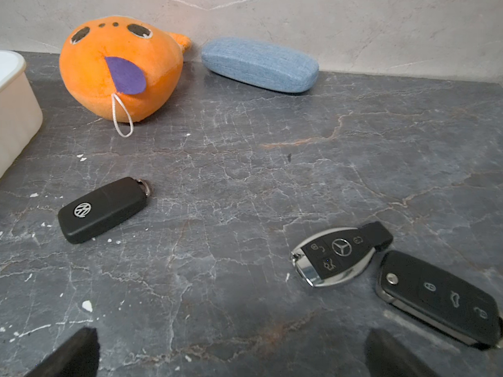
Prompt: From the camera's viewpoint, would 'go left of the chrome-edged star-badge key at (338, 256)' be a good hint for finding the dark flip key at (440, 298)?
Response: no

Prompt: If the chrome-edged star-badge key at (338, 256) is dragged toward the dark flip key at (440, 298), which side of the chrome-edged star-badge key at (338, 256) trails, right or left?
Response: left

Prompt: In an unaltered print of this photo, which half, right or left, should you tell a friend to check for the orange plush toy at (117, 69)?
Response: left

Prompt: Reading the photo row by row from the top, which of the orange plush toy at (117, 69) or the chrome-edged star-badge key at (338, 256) would you reach first?
Response: the orange plush toy

